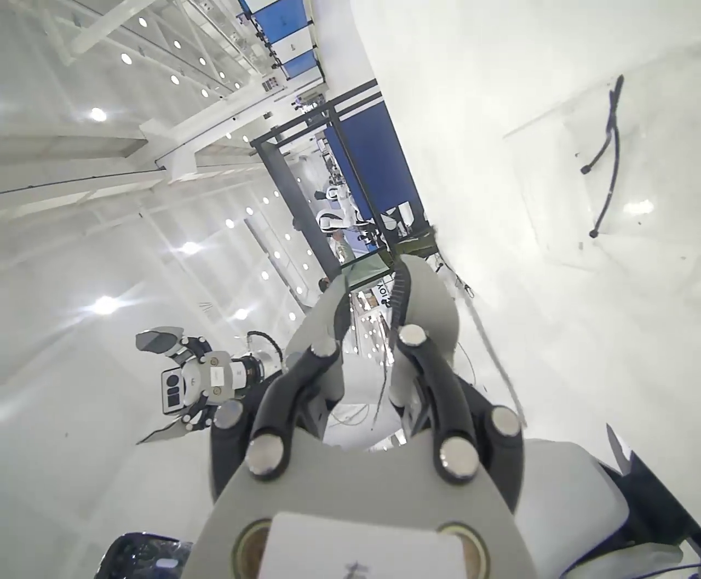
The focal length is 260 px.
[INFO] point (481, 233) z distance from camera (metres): 0.37
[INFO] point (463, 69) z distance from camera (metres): 0.25
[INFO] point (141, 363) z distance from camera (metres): 3.15
